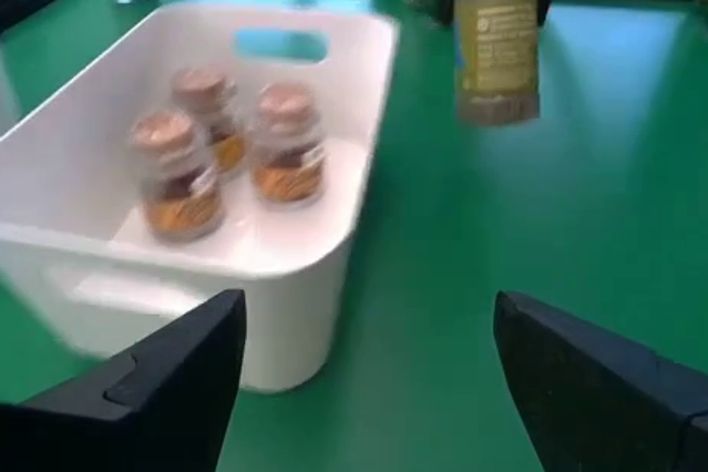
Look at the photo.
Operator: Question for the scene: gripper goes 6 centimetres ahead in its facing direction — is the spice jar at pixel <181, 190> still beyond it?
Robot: yep
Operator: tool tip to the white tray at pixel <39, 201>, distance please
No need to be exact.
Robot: 0.16 metres
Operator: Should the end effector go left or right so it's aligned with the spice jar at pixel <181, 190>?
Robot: left
